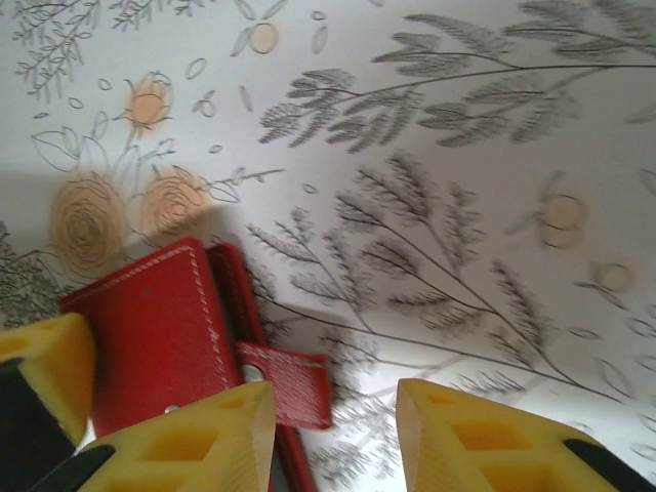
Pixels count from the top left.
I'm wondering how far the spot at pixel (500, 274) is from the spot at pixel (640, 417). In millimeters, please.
Best guess: 48 mm.
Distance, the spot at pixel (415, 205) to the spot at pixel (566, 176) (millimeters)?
Around 38 mm.
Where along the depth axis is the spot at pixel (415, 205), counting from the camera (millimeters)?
112 mm, roughly.
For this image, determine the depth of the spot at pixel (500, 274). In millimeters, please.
107 mm.
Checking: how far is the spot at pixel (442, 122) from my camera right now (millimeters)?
I'd say 108 mm.
